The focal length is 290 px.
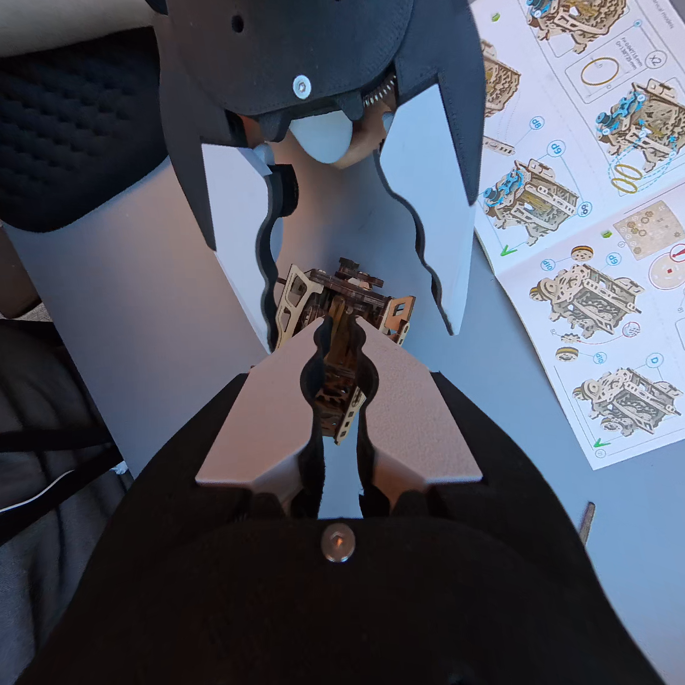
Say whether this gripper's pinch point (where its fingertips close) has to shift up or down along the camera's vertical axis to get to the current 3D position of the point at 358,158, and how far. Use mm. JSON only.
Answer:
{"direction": "up", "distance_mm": 79}

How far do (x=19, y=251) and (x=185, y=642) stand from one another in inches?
13.76

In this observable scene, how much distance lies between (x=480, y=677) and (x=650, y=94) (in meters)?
0.272

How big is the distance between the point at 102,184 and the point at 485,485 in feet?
0.984

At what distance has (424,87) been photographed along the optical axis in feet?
0.302

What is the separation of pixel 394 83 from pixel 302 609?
0.458ft

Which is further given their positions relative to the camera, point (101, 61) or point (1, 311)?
point (1, 311)

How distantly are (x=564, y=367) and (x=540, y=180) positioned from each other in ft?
0.393

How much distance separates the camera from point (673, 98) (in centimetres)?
16.0

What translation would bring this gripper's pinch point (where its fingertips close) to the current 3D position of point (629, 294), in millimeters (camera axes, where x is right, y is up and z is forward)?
(179, 16, 24)

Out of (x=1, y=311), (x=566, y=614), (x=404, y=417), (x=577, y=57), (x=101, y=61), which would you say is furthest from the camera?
(x=1, y=311)

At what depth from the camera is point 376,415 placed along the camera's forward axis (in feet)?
0.262

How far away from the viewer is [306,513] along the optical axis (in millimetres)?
231

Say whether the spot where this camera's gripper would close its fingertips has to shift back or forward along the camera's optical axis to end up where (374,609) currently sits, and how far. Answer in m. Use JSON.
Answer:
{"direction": "back", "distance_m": 0.110}

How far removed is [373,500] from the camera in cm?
22.6

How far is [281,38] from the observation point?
3.37 inches

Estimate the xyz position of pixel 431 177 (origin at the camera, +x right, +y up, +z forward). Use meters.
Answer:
(0.032, 0.060, 0.105)

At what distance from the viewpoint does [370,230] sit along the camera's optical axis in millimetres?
202

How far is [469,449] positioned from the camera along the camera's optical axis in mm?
71

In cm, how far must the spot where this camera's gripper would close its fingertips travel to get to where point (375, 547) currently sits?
11.5

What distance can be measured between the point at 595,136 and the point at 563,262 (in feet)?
0.238

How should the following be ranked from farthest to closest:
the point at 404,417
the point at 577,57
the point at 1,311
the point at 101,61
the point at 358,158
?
the point at 1,311 → the point at 101,61 → the point at 577,57 → the point at 358,158 → the point at 404,417

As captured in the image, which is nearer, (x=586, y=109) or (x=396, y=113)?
(x=396, y=113)

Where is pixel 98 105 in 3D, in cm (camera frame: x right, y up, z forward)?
(-17.0, 16.5, 20.0)

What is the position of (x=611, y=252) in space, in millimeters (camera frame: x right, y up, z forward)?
(165, 56, 177)

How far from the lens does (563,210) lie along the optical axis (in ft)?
0.582

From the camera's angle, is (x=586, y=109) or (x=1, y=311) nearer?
(x=586, y=109)
